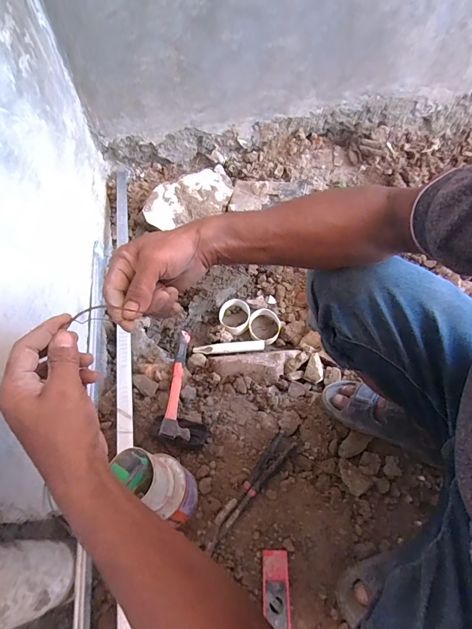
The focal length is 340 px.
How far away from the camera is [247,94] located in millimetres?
968

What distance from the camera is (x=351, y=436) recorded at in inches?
25.71

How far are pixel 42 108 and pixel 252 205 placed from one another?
0.562 m

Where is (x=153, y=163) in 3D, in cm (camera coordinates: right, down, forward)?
(-26.5, -48.4, 109.7)

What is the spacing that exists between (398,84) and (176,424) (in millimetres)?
1125

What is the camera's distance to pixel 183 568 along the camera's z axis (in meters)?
0.249

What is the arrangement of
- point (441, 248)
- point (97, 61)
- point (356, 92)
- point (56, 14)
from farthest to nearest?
point (356, 92) > point (97, 61) > point (56, 14) > point (441, 248)

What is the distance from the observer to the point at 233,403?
0.711 m

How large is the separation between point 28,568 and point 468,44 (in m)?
1.496

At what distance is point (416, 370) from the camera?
41.0 centimetres

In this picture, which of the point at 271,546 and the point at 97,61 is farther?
the point at 97,61

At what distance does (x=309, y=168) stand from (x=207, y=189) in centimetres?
33.0

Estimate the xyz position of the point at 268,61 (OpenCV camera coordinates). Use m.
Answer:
(0.085, -0.668, 0.902)

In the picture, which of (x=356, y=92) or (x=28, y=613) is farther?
(x=356, y=92)

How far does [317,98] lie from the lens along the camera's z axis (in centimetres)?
101.1

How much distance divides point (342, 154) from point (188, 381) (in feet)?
2.818

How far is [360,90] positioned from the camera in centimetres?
100.4

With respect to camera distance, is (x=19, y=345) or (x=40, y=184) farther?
(x=40, y=184)

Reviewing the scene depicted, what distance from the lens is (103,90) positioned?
90.4 centimetres

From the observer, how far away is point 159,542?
0.255 meters

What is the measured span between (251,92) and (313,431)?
2.995ft

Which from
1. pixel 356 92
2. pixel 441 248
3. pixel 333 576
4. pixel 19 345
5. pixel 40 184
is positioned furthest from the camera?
pixel 356 92

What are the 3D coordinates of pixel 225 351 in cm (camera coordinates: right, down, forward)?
(-2.6, 9.4, 87.3)
